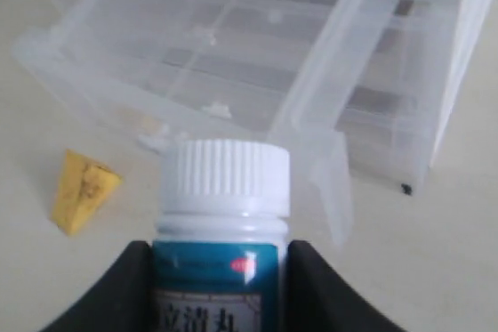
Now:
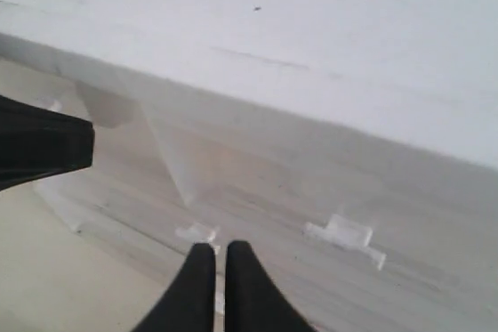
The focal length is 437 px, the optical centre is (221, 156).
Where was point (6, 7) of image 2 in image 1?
out of view
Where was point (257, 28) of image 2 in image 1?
out of view
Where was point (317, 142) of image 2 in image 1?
out of view
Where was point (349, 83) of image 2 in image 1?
out of view
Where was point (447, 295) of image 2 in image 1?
[375, 26]
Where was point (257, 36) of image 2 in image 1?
out of view
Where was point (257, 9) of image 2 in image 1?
out of view
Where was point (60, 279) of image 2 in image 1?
[101, 139]
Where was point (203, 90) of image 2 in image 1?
out of view
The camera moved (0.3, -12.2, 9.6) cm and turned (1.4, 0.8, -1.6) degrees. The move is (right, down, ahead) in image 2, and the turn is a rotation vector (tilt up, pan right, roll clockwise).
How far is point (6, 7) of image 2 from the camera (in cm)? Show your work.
Match in image 1: out of view, so can't triangulate
Depth by eye: about 21.8 cm
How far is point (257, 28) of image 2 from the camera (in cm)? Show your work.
Match in image 1: out of view, so can't triangulate
Depth by eye: about 16.1 cm
